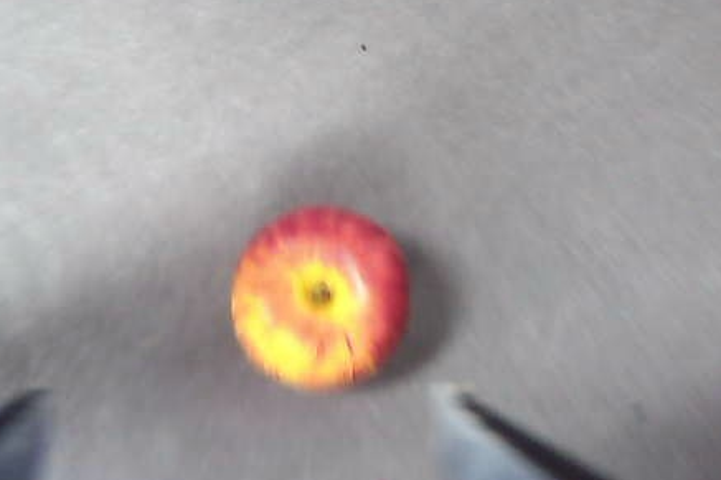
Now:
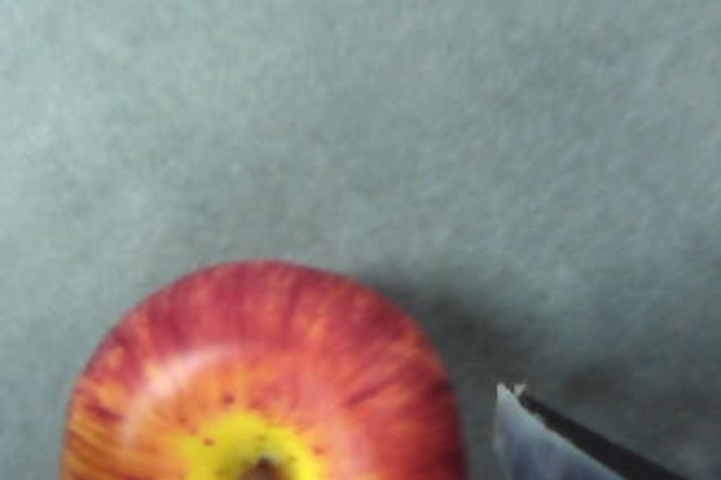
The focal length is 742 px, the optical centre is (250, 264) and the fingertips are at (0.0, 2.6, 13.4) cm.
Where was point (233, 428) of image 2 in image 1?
[312, 270]
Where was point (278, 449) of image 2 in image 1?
[329, 279]
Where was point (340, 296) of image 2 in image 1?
[360, 221]
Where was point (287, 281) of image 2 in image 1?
[338, 212]
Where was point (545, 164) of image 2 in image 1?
[471, 180]
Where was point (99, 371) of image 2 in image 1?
[256, 243]
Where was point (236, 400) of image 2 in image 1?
[315, 257]
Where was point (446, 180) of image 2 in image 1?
[418, 184]
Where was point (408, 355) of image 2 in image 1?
[387, 247]
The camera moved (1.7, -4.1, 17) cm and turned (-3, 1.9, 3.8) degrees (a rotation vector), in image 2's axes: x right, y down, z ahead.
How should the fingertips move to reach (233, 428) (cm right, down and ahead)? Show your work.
In image 1: (312, 270)
Lens distortion: small
Without the rotation = (312, 270) rotated by (3, -1.9, -3.8) degrees = (286, 228)
Parallax in y = 228 - 428 = -200 px
Pixels from centre = 228 - 264 = -36 px
Depth = (focal length × move down - pixels from centre × move ahead) / parallax = (742 × (-4.1) - (-36) × 17) / (-200) = (-3042.2 - (-612)) / (-200) = -2430.2 / (-200) = 12.2 cm
Right of the camera = (x - centre x) × depth / focal length = (233 - 250) × 12.2 / 742 = -0.3 cm
Down from the camera = (y - centre y) × depth / focal length = (428 - 264) × 12.2 / 742 = 2.7 cm
From the fingertips = (right, down, depth) - fingertips = (-0.3, 2.7, 12.2) - (0.0, 2.6, 13.4) = (-0.3, 0.1, -1.2) cm
Would closing now pinch that exact spot? yes
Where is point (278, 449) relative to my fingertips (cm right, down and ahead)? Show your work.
In image 1: (329, 279)
Lens distortion: small
Without the rotation = (329, 279) rotated by (3, -1.9, -3.8) degrees = (304, 236)
Parallax in y = 236 - 449 = -213 px
Pixels from centre = 236 - 264 = -28 px
Depth = (focal length × move down - pixels from centre × move ahead) / parallax = (742 × (-4.1) - (-28) × 17) / (-213) = (-3042.2 - (-476)) / (-213) = -2566.2 / (-213) = 12.0 cm
Right of the camera = (x - centre x) × depth / focal length = (278 - 250) × 12.0 / 742 = 0.5 cm
Down from the camera = (y - centre y) × depth / focal length = (449 - 264) × 12.0 / 742 = 3.0 cm
From the fingertips = (right, down, depth) - fingertips = (0.5, 3.0, 12.0) - (0.0, 2.6, 13.4) = (0.5, 0.4, -1.4) cm
Would closing now pinch that exact spot? yes
